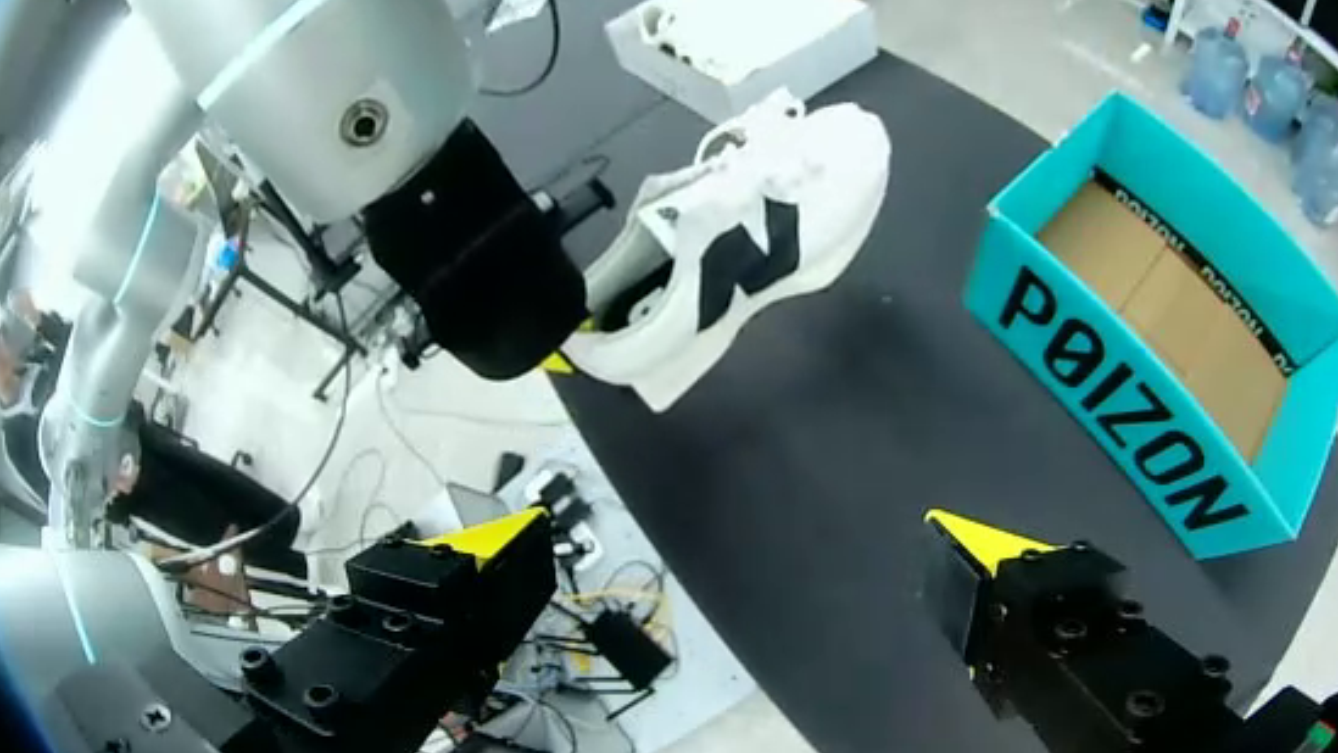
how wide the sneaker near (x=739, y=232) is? 11.5 cm
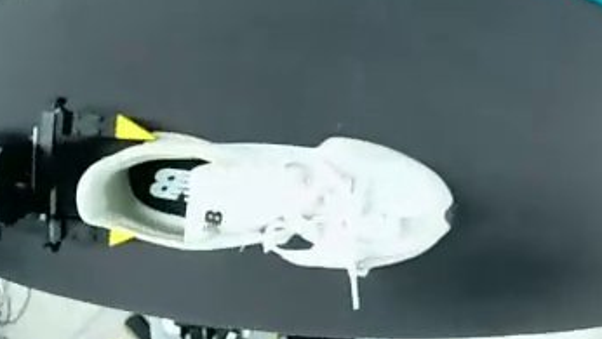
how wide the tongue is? 4.3 cm
